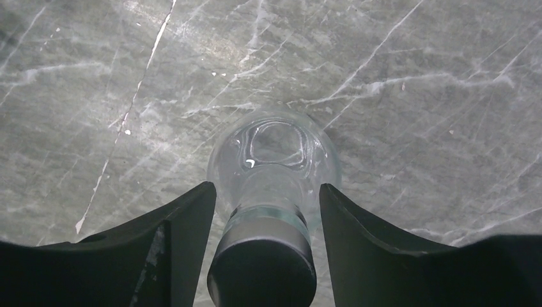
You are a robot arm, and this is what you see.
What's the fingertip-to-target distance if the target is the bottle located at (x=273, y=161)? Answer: 6.6 inches
